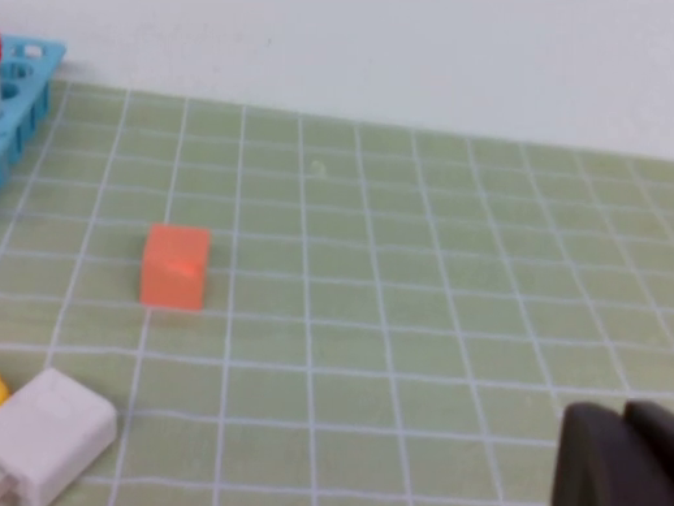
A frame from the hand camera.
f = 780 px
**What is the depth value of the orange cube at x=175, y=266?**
18.2in.

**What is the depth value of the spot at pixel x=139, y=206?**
21.9in.

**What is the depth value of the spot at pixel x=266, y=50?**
26.4in.

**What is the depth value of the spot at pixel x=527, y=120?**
28.4in.

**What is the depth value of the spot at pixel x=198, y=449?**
16.0in.

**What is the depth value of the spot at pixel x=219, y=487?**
15.5in.

